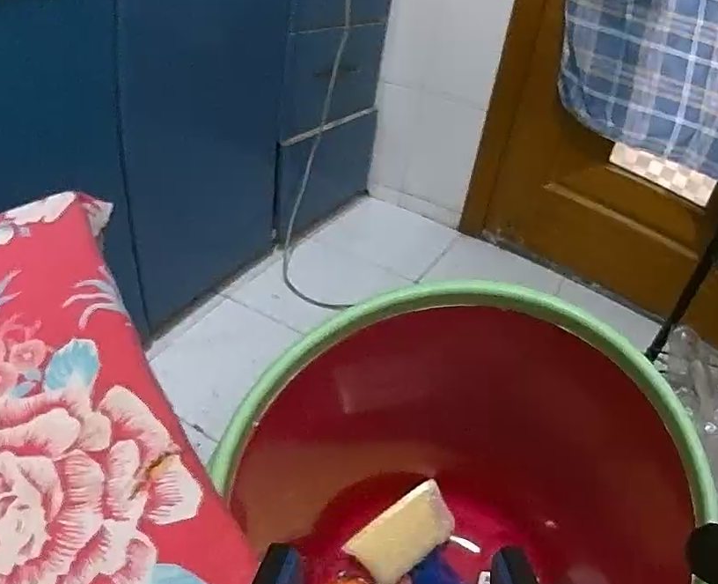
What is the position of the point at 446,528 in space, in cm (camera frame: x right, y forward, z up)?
(7.2, 41.3, -19.2)

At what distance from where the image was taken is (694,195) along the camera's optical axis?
3.534 ft

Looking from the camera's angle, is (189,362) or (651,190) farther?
(651,190)

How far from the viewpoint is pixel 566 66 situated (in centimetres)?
104.9

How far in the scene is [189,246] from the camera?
987 mm

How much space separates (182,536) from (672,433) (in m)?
0.235

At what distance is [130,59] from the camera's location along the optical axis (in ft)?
2.260

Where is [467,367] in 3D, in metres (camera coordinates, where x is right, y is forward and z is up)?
(0.067, 0.328, -0.046)

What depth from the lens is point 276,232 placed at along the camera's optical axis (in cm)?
123.2

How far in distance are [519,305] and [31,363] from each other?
25.0cm

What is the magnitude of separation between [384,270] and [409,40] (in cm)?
58.5

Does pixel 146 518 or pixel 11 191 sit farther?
pixel 11 191

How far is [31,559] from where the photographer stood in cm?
14.7

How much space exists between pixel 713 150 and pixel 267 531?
1127mm

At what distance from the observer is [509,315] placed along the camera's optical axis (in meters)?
0.294

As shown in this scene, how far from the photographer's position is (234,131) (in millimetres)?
963

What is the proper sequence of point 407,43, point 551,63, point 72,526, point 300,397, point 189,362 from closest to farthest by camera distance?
point 72,526
point 300,397
point 189,362
point 551,63
point 407,43

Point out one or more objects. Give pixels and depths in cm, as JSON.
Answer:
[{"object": "yellow sponge", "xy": [400, 529], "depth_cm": 40.3}, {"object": "wooden door", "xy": [545, 151], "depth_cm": 121.6}, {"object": "red flowered tablecloth", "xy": [0, 450], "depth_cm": 18.1}]
